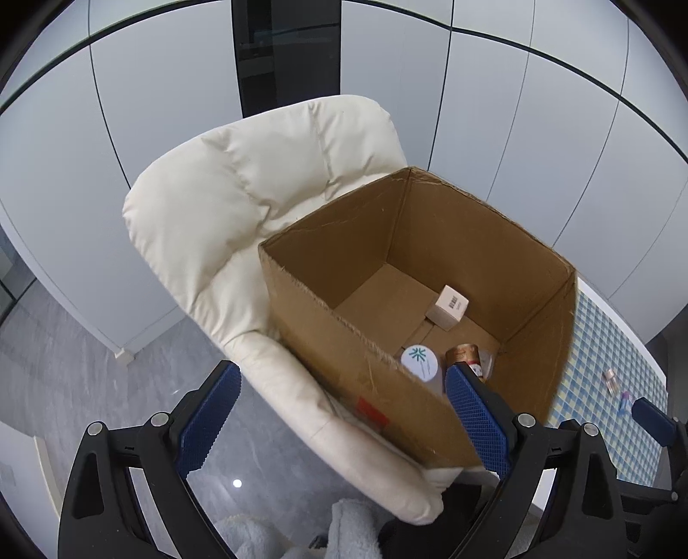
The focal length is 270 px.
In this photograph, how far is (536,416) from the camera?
0.169m

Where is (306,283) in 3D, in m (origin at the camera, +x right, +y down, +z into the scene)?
(-0.047, -0.011, 0.339)

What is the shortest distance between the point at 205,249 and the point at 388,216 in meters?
0.279

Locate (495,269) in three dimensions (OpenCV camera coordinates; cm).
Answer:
(23.6, -3.4, 36.0)

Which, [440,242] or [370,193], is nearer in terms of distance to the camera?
[370,193]

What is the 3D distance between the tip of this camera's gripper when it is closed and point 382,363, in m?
0.061

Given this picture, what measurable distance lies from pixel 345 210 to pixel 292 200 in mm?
135

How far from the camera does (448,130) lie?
1.220 metres

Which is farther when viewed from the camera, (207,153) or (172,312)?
(172,312)

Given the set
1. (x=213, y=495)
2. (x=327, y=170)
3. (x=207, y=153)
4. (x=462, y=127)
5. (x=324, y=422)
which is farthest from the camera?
(x=462, y=127)

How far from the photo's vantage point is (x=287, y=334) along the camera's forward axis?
12.63 inches

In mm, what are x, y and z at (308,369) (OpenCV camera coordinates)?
(-47, 107, 353)

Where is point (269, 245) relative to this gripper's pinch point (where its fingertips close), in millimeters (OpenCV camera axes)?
(-69, -79, 113)

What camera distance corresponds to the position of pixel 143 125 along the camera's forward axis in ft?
1.373

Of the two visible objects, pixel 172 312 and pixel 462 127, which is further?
pixel 462 127

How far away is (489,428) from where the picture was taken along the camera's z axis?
6.9 centimetres

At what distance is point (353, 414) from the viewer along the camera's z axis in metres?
0.339

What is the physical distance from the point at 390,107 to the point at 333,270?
1.000m

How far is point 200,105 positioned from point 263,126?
15.42 inches

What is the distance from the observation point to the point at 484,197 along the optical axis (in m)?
1.306

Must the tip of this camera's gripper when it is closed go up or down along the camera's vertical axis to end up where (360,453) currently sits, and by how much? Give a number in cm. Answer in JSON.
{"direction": "down", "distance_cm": 12.4}

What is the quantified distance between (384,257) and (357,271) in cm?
8.7

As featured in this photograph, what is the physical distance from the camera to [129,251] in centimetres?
60.1

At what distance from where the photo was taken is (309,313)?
22.5 centimetres

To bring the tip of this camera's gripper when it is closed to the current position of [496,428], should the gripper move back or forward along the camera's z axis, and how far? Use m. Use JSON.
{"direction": "back", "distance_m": 0.066}

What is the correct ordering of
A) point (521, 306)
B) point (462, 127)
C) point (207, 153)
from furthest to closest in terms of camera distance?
point (462, 127) → point (521, 306) → point (207, 153)

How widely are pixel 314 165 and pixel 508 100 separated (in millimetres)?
1196
